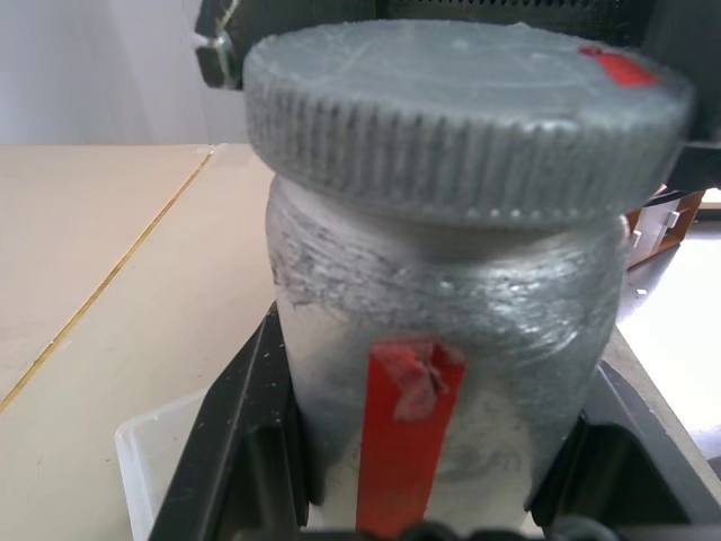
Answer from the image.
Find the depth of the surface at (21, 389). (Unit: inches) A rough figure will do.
About 11 in.
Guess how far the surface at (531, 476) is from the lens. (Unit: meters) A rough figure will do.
About 0.06 m.
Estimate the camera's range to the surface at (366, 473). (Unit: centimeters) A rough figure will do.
About 6 cm.
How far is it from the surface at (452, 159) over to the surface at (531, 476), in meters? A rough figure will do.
About 0.05 m.
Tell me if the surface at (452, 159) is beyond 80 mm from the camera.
No.
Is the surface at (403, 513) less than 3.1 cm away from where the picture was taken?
No.
